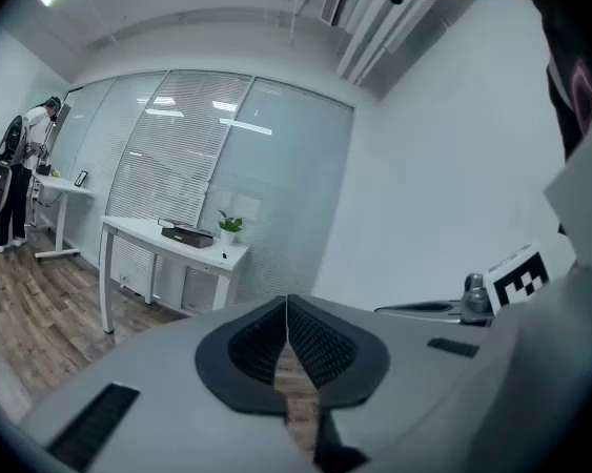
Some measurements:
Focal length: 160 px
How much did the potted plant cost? The photo can't show what the plant cost.
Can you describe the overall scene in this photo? This is a wide-angle view of an indoor room with white walls, a wood-look floor and glass partitions with blinds. White desks stand along the partitions, and a person is standing at the far left. A dark, textured gripper fills the lower middle of the view.
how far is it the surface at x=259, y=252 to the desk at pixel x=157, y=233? 0.75m.
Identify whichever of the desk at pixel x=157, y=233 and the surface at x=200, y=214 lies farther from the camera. The surface at x=200, y=214.
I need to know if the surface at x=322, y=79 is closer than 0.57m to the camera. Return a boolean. False
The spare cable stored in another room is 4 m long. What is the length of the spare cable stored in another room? The spare cable is 4 m long.
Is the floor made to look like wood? Yes, it is.
